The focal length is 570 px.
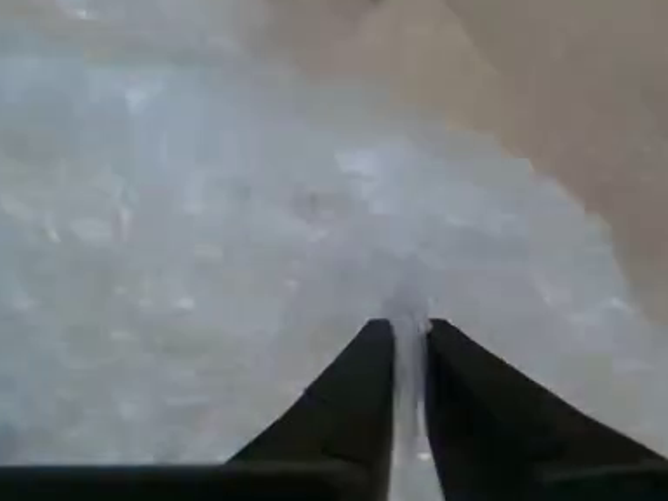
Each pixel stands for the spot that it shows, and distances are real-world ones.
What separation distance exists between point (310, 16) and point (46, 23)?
0.467 ft

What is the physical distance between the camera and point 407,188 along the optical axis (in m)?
0.197

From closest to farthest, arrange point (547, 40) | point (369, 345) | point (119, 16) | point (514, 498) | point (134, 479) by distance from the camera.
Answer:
point (134, 479) < point (514, 498) < point (369, 345) < point (547, 40) < point (119, 16)

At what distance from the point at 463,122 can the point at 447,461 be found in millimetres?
122

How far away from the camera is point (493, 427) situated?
68mm

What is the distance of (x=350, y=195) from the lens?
20.8 cm

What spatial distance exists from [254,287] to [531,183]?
12.2 cm

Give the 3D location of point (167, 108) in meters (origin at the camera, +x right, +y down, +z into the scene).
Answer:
(-0.069, -0.060, 0.240)

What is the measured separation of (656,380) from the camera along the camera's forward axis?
171 millimetres

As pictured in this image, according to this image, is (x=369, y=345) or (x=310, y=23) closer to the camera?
(x=369, y=345)

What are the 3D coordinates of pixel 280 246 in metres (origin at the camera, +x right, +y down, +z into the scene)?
(-0.021, -0.002, 0.229)

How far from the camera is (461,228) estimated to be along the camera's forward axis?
190 mm

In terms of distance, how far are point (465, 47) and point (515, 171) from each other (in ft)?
0.138

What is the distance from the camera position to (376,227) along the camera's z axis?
0.206 meters

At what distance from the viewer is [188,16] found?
0.224 metres

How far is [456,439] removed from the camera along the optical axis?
3.26 inches

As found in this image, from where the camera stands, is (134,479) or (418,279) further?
(418,279)

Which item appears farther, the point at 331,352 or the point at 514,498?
the point at 331,352

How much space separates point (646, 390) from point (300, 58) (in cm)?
16.2

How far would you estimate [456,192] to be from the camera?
7.41 inches

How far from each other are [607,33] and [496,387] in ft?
0.415

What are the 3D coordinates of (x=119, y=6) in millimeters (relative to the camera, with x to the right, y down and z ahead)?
(-90, -103, 241)

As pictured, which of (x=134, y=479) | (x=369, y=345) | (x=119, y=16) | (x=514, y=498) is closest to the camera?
(x=134, y=479)
